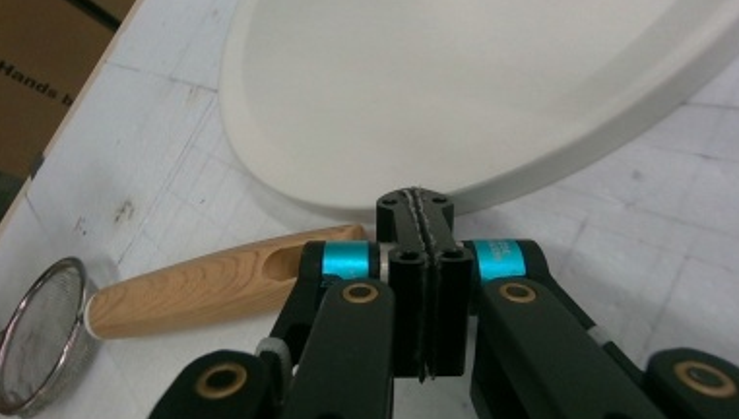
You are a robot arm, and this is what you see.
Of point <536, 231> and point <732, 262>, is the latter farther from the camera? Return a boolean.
false
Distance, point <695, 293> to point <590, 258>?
About 19 mm.
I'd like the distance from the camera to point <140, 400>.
Estimated at 157 mm.
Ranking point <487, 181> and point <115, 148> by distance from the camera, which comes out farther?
point <115, 148>
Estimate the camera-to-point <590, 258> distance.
The camera is 90 mm from point <590, 258>.
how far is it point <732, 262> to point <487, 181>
Roughly 47 mm in a straight line.
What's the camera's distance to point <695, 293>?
About 78 mm.
